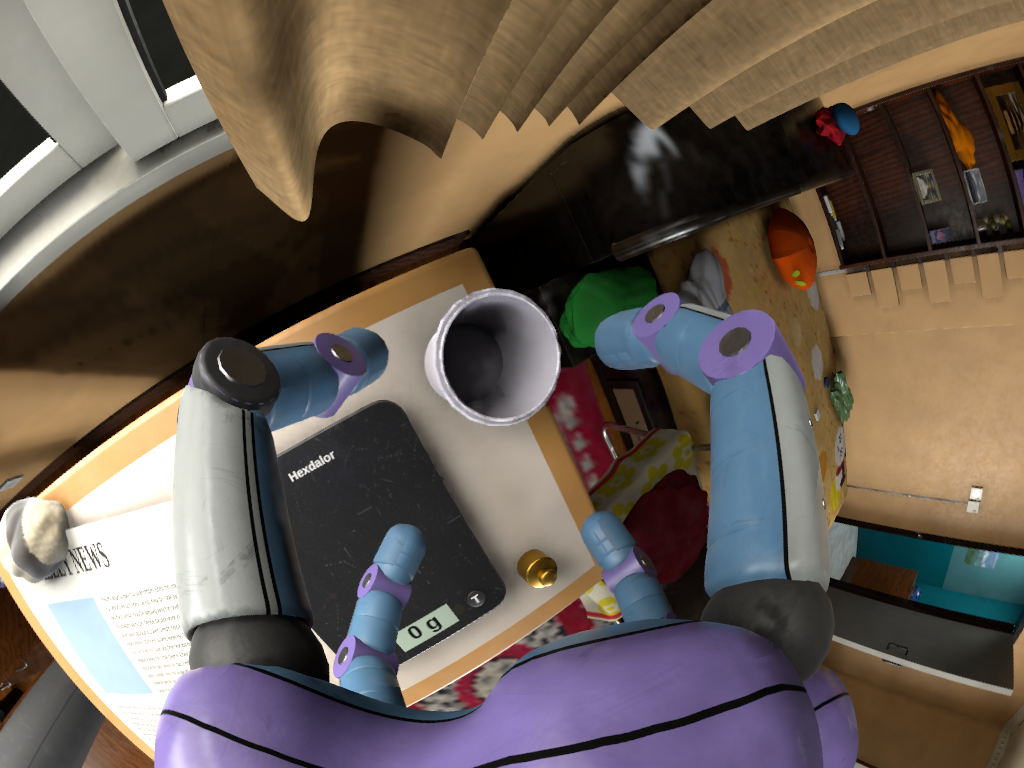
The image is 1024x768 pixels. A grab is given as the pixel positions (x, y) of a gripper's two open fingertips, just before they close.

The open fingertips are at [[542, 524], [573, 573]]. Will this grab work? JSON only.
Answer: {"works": false, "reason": "misses"}

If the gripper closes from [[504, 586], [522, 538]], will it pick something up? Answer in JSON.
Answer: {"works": false, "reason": "slips"}

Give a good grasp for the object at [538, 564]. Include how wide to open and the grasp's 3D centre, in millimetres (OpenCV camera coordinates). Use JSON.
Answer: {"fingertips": [[515, 586], [552, 545]], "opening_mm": 54, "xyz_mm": [21, 176, 354]}

